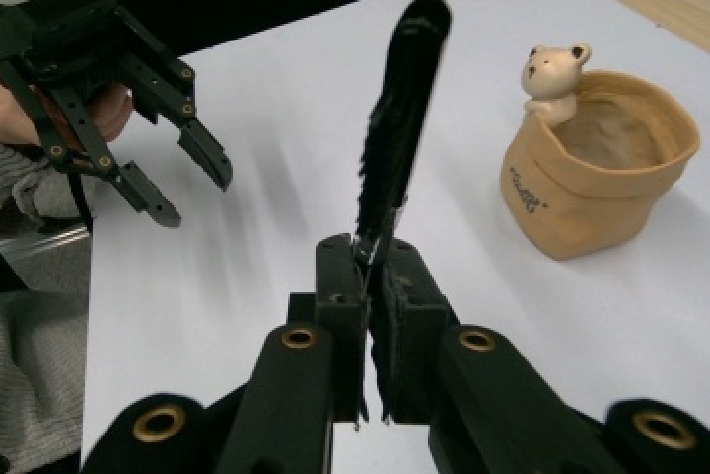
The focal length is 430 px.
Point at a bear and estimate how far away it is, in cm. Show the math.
Pixel: (551, 78)
Endpoints: (521, 73), (575, 87)
Size in the image = √((575 - 521)² + (87 - 73)²) = 56 px
Physical size ≈ 2.6 cm
Depth = focal length · physical size / size in the image = 430 · 2.6 / 56 = 20.0 cm
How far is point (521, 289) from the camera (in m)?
0.246
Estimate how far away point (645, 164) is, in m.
0.231
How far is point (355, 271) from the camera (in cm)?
9.3
